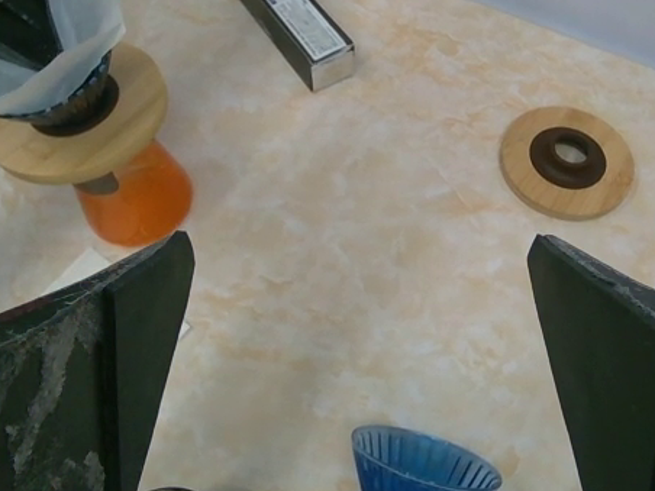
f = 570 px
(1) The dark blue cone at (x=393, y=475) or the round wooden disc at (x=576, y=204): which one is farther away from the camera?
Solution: round wooden disc
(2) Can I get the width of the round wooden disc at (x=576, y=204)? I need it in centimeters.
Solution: 11.9
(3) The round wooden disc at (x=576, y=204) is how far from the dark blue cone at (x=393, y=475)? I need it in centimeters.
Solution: 27.7
